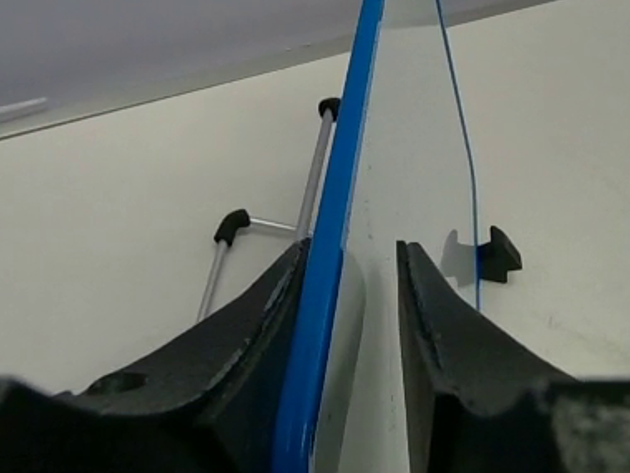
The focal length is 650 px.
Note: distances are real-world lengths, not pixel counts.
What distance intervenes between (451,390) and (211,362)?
0.103 ft

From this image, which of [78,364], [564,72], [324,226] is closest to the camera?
[324,226]

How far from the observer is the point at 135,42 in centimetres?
46.1

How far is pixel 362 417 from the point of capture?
0.131 meters

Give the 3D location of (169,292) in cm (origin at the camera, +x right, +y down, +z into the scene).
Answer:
(-7.7, 3.0, 36.3)

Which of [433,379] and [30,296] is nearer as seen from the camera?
[433,379]

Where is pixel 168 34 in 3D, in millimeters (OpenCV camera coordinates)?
(-105, -146, 472)

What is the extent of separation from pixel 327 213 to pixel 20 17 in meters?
0.356

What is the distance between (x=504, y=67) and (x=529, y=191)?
0.525 feet

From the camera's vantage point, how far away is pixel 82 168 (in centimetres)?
41.3

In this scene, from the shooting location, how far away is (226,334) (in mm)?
96

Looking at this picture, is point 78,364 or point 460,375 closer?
point 460,375

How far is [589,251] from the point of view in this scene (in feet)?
1.387

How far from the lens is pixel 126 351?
0.338 m

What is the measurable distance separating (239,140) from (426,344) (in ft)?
1.229

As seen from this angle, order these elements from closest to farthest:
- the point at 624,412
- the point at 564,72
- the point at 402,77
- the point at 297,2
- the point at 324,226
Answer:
the point at 624,412, the point at 324,226, the point at 402,77, the point at 297,2, the point at 564,72

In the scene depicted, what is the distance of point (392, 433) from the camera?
0.154 m

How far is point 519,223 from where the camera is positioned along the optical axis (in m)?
0.432

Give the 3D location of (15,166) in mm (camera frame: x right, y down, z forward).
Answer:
(-179, -43, 408)

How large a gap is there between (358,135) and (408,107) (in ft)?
0.240

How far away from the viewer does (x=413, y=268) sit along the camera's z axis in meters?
0.123

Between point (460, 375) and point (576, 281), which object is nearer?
point (460, 375)

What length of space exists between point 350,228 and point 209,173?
1.006ft
